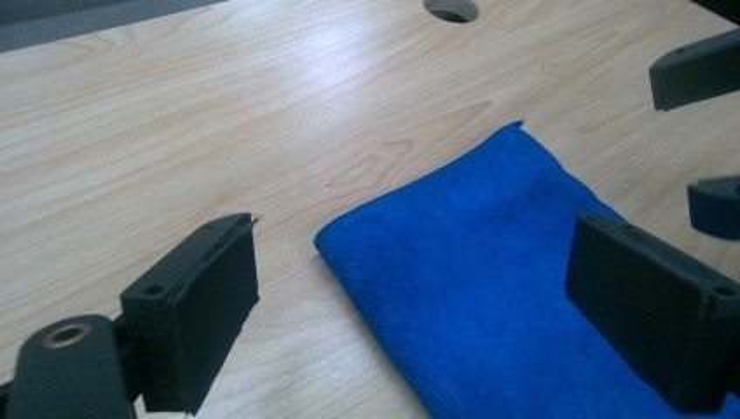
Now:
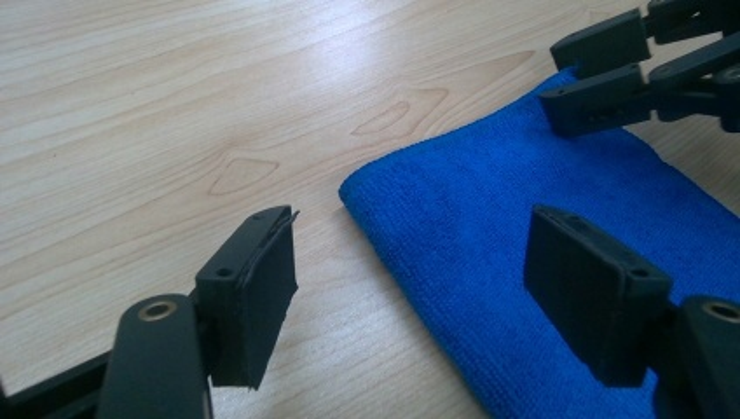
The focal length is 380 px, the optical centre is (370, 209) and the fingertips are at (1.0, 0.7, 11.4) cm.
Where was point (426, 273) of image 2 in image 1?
[388, 311]
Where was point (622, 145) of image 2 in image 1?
[563, 187]
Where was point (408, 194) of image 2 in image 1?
[372, 243]
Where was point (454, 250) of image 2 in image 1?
[414, 290]
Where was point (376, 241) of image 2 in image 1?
[345, 284]
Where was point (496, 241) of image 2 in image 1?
[452, 279]
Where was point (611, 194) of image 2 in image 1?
[554, 232]
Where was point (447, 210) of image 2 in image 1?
[408, 254]
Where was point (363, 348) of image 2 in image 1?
[336, 378]
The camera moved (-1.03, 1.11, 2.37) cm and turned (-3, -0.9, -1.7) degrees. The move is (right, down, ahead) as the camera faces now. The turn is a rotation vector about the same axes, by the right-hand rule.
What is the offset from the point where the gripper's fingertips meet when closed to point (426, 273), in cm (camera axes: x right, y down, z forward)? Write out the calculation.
Same point in image 1: (388, 311)
Lens distortion: small
Corrected for the turn = (388, 311) rotated by (3, 0.9, 1.7) degrees = (391, 291)
Shift in x = 391 - 426 = -35 px
Pixels from centre = 391 - 370 = 21 px
Depth = (focal length * move right - pixels from centre * move ahead) / shift = (380 * (-1.03) - 21 * 2.37) / (-35) = (-391.4 - 49.77) / (-35) = -441.17 / (-35) = 12.6 cm
Right of the camera = (x - centre x) * depth / focal length = (426 - 370) * 12.6 / 380 = 1.9 cm
Down from the camera = (y - centre y) * depth / focal length = (273 - 209) * 12.6 / 380 = 2.1 cm
From the fingertips = (right, down, depth) - fingertips = (1.9, 2.1, 12.6) - (1.0, 0.7, 11.4) = (0.9, 1.4, 1.2) cm
Between the fingers? maybe
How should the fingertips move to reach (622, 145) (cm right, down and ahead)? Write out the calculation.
Same point in image 1: (563, 187)
Lens distortion: small
Corrected for the turn = (563, 187) rotated by (3, 0.9, 1.7) degrees = (572, 173)
Shift in x = 572 - 622 = -50 px
Pixels from centre = 572 - 370 = 202 px
Depth = (focal length * move right - pixels from centre * move ahead) / shift = (380 * (-1.03) - 202 * 2.37) / (-50) = (-391.4 - 478.74) / (-50) = -870.14 / (-50) = 17.4 cm
Right of the camera = (x - centre x) * depth / focal length = (622 - 370) * 17.4 / 380 = 11.5 cm
Down from the camera = (y - centre y) * depth / focal length = (145 - 209) * 17.4 / 380 = -2.9 cm
From the fingertips = (right, down, depth) - fingertips = (11.5, -2.9, 17.4) - (1.0, 0.7, 11.4) = (10.5, -3.6, 6.0) cm
Between the fingers? no
